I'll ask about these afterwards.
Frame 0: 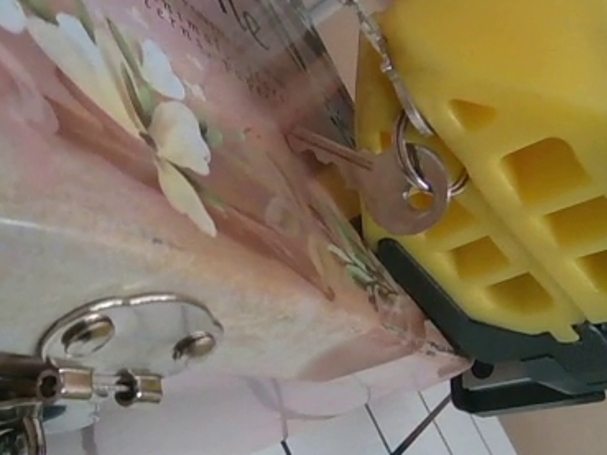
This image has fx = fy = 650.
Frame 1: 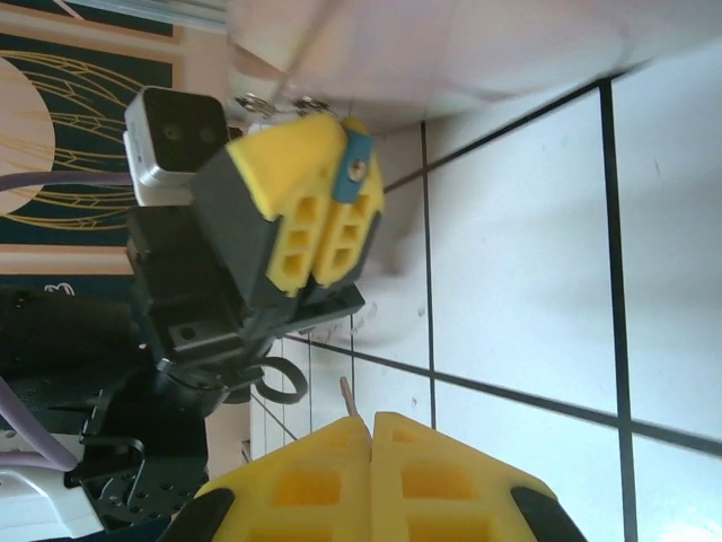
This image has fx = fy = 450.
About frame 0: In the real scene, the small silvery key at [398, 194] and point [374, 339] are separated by 2.4 centimeters, point to point.
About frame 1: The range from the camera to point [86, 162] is 67.5 centimeters.
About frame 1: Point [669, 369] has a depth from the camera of 11.4 centimeters.
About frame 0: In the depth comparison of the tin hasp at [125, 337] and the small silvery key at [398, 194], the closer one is the tin hasp.
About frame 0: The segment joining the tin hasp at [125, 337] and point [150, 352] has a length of 0.5 centimeters.
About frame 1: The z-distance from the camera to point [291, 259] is 16.7 centimeters.
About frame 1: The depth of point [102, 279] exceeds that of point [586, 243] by 53.7 centimeters.
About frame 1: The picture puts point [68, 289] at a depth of 65.7 centimeters.
